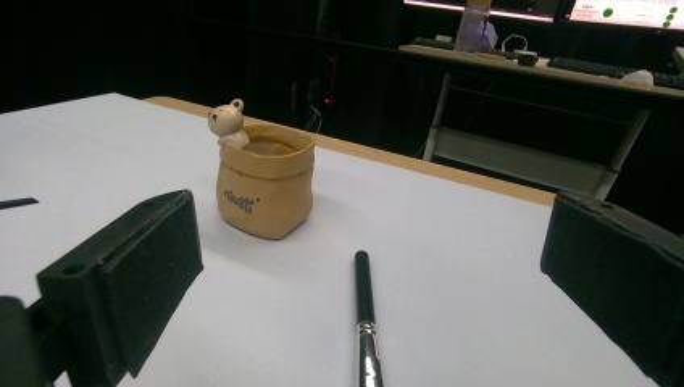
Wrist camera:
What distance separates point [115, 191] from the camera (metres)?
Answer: 0.340 m
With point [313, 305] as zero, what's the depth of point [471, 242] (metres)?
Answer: 0.081 m
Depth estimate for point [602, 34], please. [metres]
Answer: 1.428 m
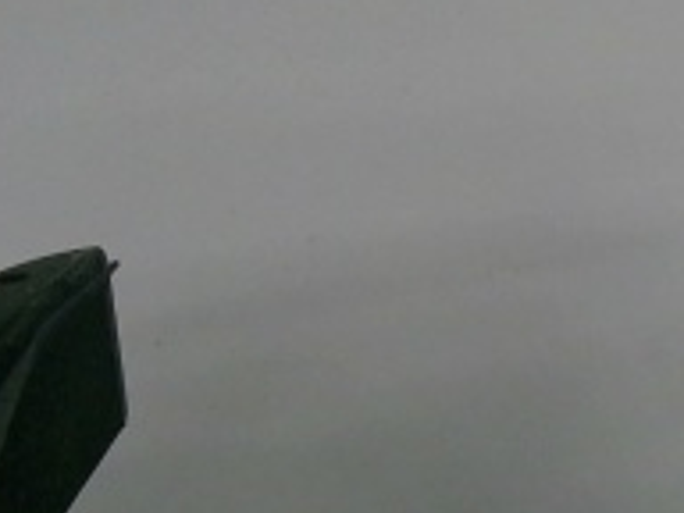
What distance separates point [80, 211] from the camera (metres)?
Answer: 0.159 m
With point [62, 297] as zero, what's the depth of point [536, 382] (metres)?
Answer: 0.058 m
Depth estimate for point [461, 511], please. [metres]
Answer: 0.128 m
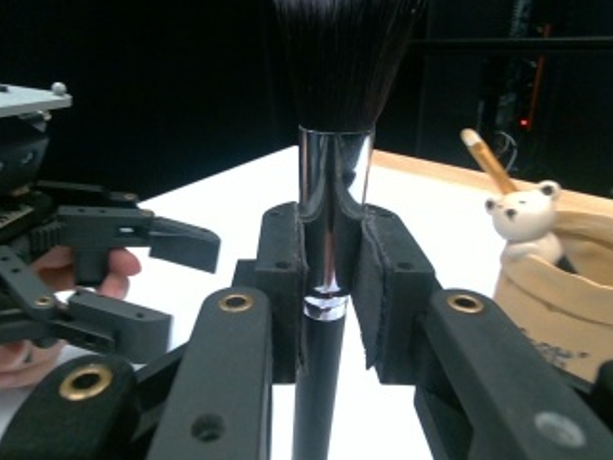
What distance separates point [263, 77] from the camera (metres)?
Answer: 1.364 m
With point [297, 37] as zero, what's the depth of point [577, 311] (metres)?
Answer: 0.110 m
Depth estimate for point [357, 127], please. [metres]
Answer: 0.084 m
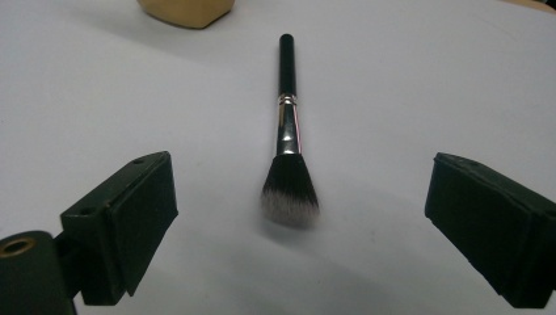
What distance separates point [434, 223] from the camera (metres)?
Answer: 0.091 m
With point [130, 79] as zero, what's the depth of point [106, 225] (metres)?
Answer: -0.126 m
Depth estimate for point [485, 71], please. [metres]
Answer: 0.217 m
